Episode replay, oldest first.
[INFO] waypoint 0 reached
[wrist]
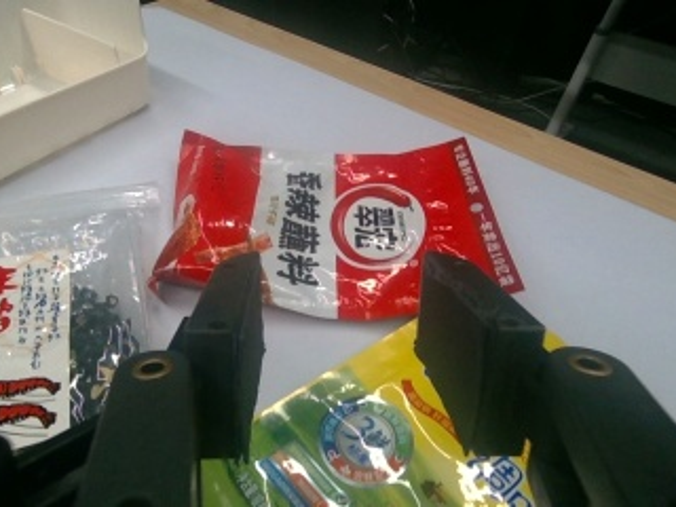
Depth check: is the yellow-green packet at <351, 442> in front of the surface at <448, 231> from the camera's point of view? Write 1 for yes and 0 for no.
1
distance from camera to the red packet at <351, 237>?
Around 307 millimetres
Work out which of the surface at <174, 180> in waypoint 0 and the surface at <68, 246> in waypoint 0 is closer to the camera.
The surface at <68, 246> in waypoint 0
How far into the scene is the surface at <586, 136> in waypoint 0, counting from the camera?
Around 1763 millimetres
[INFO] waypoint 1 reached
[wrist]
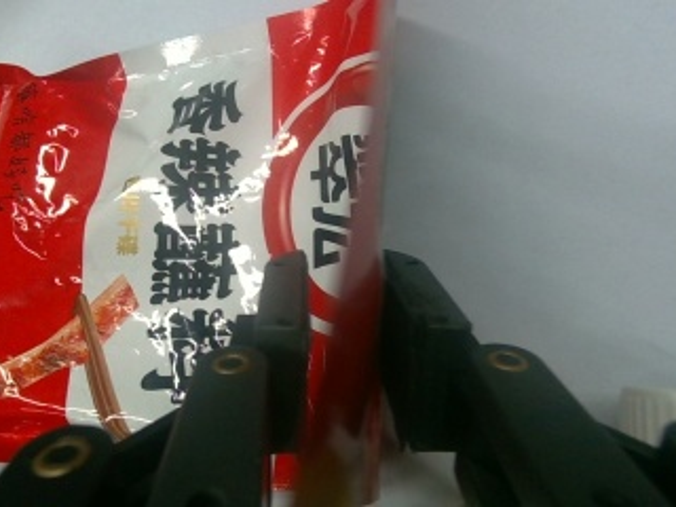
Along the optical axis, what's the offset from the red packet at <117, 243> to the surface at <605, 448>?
Around -85 millimetres
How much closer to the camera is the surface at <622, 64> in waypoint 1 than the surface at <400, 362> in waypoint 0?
97 millimetres
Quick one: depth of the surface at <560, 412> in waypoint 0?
Around 63 millimetres
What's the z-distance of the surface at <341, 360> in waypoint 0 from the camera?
Around 250 millimetres
